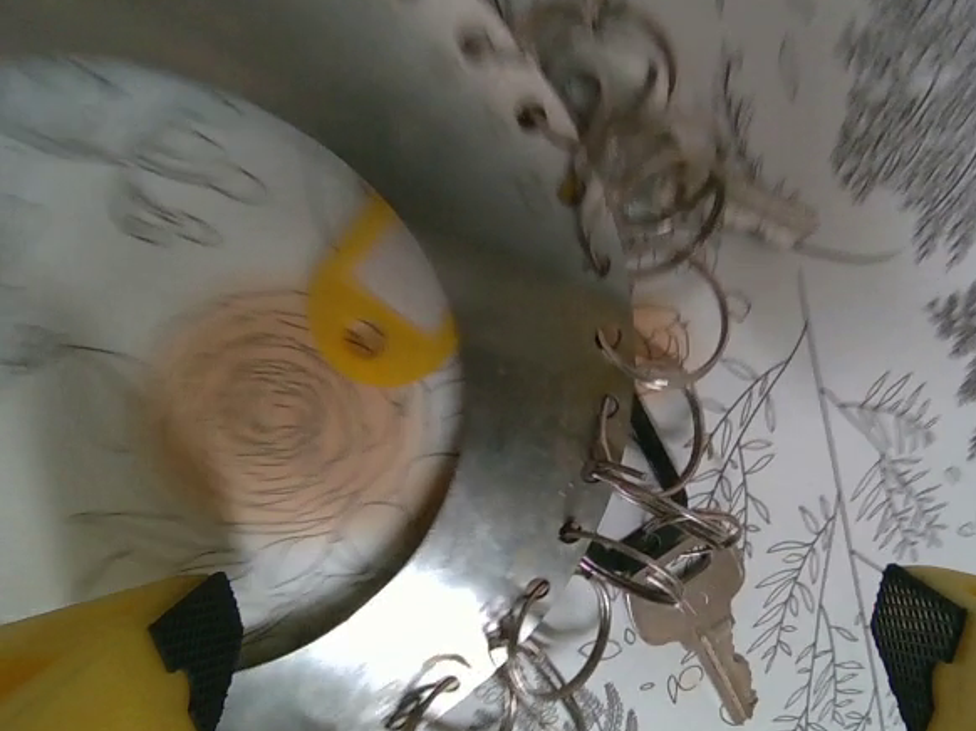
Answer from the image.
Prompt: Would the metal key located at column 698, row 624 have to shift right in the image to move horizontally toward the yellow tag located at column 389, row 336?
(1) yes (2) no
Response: 2

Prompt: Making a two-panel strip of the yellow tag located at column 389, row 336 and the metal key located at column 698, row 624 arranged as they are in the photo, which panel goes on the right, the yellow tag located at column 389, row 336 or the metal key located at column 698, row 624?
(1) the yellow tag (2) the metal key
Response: 2

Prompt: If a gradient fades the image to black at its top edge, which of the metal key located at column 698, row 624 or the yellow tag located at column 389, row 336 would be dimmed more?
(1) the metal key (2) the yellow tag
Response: 2

